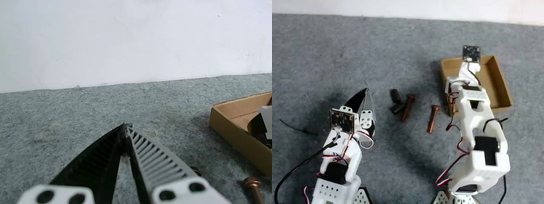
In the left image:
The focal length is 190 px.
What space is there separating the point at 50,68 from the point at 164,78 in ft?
0.902

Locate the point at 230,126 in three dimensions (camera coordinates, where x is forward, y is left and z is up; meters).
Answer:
(0.294, -0.146, -0.038)

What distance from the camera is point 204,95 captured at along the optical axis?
1.428 ft

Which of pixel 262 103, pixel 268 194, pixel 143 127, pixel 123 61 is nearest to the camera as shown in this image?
pixel 268 194

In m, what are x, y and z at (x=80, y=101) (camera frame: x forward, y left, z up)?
(0.408, 0.119, 0.001)

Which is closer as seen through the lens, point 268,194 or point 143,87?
point 268,194

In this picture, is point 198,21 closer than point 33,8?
No

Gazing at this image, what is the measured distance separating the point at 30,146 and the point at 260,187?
0.325m

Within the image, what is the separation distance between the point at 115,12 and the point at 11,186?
0.347 meters

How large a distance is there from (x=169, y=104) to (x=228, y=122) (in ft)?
0.430

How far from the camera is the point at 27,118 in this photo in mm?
356

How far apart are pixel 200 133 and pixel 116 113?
157 mm

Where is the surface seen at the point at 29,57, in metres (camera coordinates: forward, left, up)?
(0.408, 0.227, 0.094)

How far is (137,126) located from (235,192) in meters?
0.171

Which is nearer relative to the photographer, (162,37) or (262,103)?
(262,103)

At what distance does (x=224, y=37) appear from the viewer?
474mm

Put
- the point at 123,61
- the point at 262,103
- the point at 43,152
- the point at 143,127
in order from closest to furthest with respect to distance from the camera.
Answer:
the point at 43,152 < the point at 143,127 < the point at 262,103 < the point at 123,61

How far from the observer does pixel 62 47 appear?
1.346 ft

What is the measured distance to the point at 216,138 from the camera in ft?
1.038

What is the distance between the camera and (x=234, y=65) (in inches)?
20.64

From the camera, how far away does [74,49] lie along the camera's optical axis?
417 mm

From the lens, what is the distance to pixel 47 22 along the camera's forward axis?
0.380m

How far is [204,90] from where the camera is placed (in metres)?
0.457
